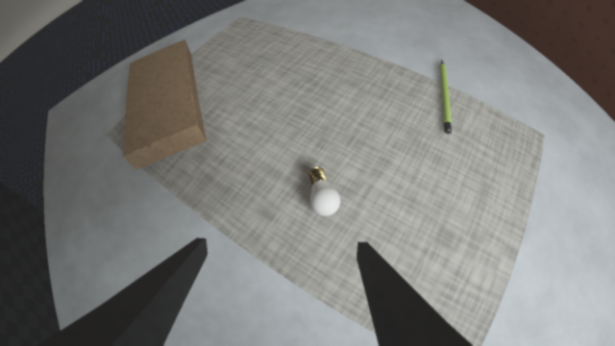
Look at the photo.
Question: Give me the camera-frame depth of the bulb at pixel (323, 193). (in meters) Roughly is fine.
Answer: around 0.24 meters

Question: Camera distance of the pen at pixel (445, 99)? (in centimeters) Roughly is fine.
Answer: around 30 centimeters

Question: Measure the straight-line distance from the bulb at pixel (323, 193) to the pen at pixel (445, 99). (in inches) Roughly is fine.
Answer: around 7 inches

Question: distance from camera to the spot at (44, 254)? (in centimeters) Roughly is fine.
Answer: around 46 centimeters

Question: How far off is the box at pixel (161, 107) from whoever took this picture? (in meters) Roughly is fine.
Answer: around 0.31 meters

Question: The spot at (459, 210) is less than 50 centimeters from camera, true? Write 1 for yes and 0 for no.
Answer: 1

